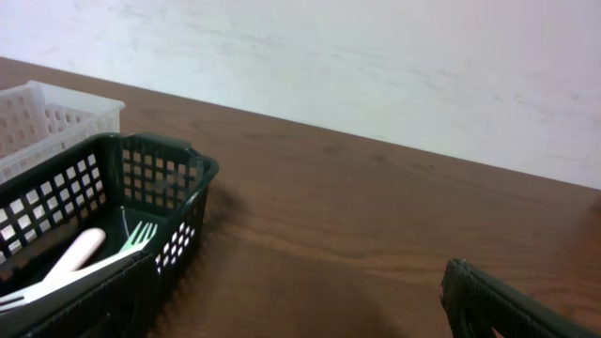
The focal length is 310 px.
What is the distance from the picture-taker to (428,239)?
1.241ft

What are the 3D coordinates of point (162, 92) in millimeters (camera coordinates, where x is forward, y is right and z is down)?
(619, -275, -153)

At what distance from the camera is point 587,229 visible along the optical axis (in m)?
0.459

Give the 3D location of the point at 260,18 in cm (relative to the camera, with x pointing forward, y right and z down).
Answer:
(51.1, -6.3, -25.2)

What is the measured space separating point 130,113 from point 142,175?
11.06 inches

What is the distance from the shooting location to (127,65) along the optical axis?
1.956ft

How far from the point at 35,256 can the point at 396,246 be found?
35.0 centimetres

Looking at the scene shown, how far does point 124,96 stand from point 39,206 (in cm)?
40.4

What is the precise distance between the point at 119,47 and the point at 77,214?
428 mm

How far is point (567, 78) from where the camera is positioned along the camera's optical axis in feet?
1.641

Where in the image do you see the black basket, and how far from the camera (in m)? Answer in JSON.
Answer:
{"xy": [103, 178], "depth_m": 0.303}

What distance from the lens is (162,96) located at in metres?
0.619

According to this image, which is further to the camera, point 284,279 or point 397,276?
point 397,276

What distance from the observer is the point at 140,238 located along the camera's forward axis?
301 mm

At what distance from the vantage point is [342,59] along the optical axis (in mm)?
528

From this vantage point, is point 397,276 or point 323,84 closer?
point 397,276

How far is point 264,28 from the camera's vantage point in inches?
20.41

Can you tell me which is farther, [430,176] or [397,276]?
[430,176]

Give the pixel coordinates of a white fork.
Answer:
[100,264]
